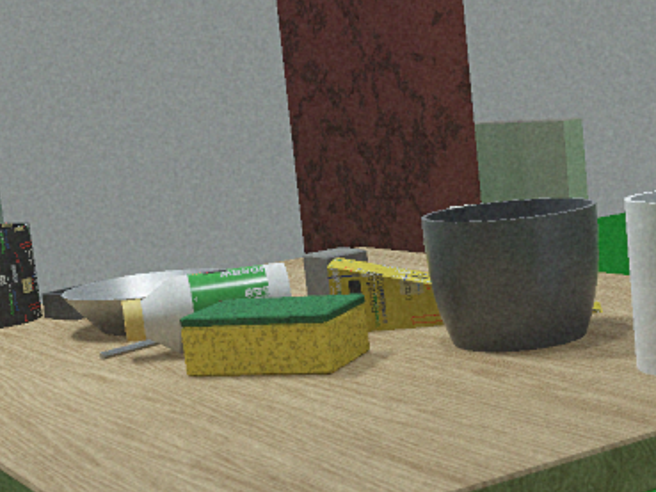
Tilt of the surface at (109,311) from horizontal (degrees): 51
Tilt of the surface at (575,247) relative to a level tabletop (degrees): 88
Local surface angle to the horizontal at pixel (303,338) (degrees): 90
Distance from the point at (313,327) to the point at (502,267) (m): 0.126
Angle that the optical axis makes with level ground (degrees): 7
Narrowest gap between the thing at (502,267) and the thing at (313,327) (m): 0.046
